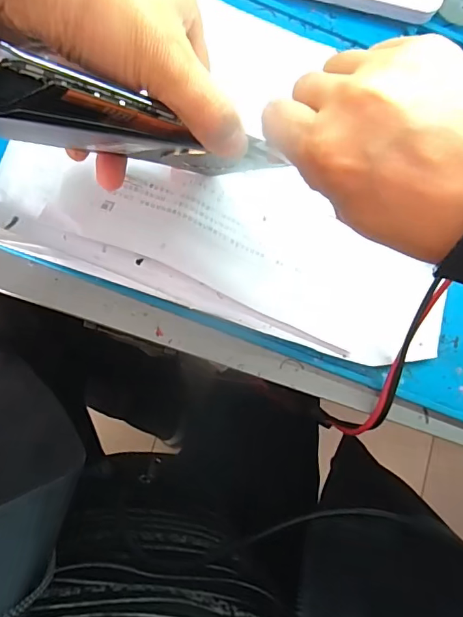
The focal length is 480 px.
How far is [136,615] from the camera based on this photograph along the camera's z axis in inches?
10.55

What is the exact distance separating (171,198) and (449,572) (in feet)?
0.91

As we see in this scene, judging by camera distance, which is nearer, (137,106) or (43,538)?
(137,106)

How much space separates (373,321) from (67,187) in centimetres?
21.1

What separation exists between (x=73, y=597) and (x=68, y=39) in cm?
28.6

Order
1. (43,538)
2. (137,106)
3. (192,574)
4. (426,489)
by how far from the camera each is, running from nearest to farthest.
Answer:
(137,106)
(43,538)
(192,574)
(426,489)

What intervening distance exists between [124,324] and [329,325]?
0.13m

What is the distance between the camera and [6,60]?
0.15m

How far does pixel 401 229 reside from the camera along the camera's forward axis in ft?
0.61

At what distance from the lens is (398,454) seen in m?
1.11

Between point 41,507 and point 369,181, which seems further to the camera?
point 41,507

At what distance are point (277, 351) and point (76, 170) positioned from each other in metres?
0.17

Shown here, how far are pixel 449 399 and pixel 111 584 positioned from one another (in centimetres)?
23.8

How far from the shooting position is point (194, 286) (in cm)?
29.2

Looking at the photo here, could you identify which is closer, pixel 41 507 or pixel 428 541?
pixel 41 507

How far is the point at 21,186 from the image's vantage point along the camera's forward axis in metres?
0.29

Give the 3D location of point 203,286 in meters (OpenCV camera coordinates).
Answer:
(-0.017, -0.014, 0.294)

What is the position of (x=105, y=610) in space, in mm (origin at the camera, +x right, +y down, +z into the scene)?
(-67, 159, 271)

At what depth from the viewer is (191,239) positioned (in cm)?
29.2

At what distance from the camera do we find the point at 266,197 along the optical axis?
31.8 cm

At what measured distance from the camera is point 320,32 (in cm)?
32.7

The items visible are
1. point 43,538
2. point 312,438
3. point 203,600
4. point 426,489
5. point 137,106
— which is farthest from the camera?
point 426,489

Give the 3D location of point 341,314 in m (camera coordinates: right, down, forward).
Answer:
(0.071, 0.003, 0.306)
